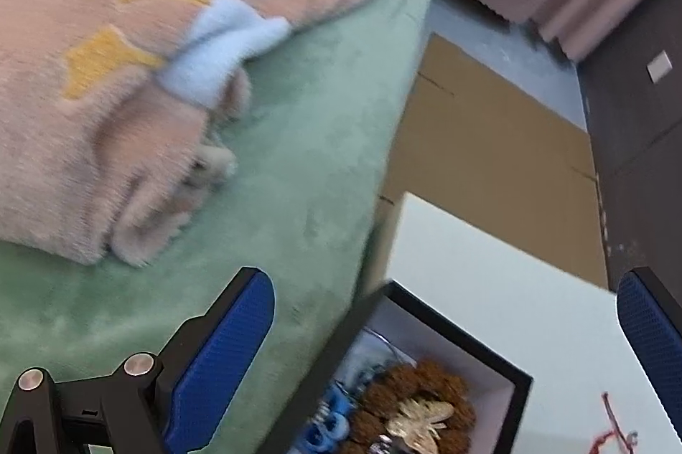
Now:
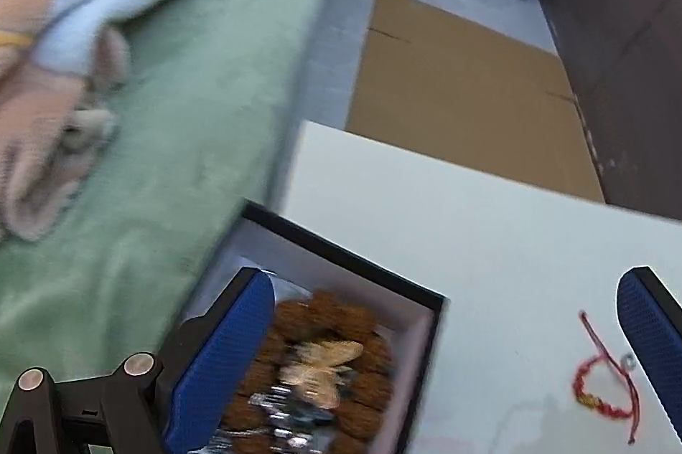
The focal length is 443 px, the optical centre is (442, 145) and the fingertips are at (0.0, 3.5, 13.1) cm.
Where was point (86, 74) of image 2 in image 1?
[212, 108]
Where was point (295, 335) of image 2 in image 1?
[404, 394]
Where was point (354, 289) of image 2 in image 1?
[456, 360]
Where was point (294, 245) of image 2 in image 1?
[412, 317]
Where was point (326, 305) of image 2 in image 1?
[433, 372]
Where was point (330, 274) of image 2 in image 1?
[440, 346]
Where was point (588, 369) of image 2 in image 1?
[603, 441]
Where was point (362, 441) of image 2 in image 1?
out of view
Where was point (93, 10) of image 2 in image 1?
[230, 45]
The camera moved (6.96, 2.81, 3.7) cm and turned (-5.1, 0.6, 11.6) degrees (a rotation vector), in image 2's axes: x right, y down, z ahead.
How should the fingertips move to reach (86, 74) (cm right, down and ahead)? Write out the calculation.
Match in image 1: (212, 108)
Lens distortion: too large to triangulate
Depth by eye ≈ 20.2 cm
Right of the camera ≈ -21.6 cm
Down from the camera ≈ -4.3 cm
Offset = (right, down, depth) - fingertips = (-21.6, -4.3, 20.2) - (0.0, 3.5, 13.1) = (-21.6, -7.8, 7.1) cm
Is that point where the fingertips would close? no
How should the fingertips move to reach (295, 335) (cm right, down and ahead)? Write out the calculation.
Match in image 1: (404, 394)
Lens distortion: too large to triangulate
Depth by eye ≈ 17.9 cm
Right of the camera ≈ -6.6 cm
Down from the camera ≈ 8.6 cm
Offset = (right, down, depth) - fingertips = (-6.6, 8.6, 17.9) - (0.0, 3.5, 13.1) = (-6.6, 5.1, 4.8) cm
Is that point where the fingertips would close? no
